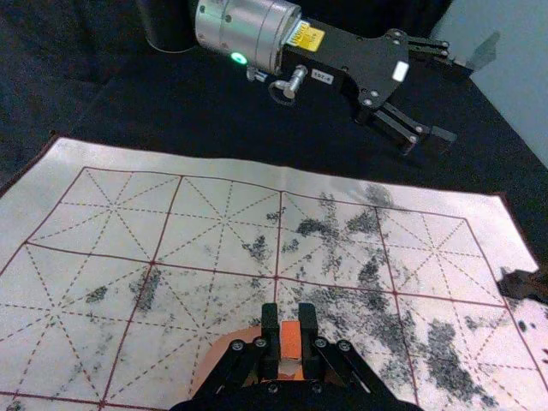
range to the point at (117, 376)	208 mm
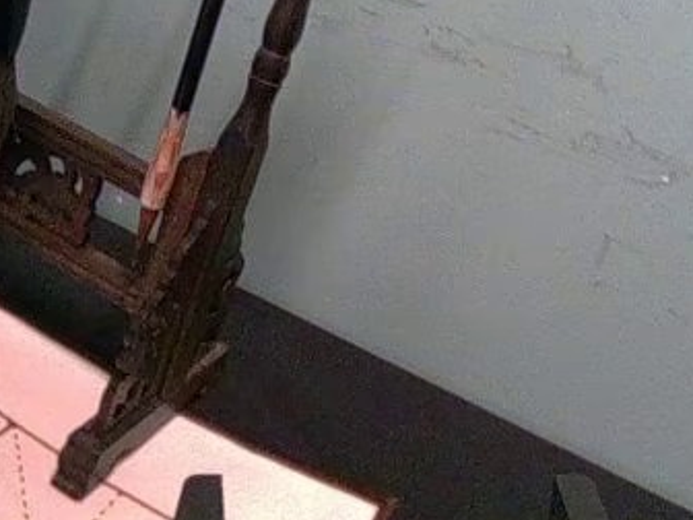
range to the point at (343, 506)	340 mm
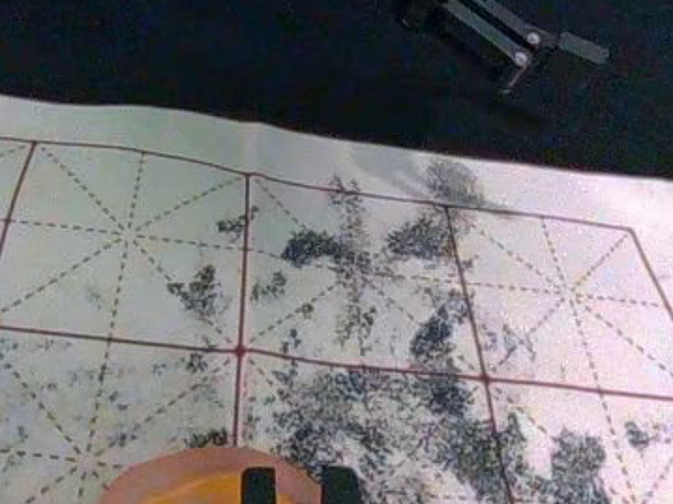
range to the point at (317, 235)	333 mm
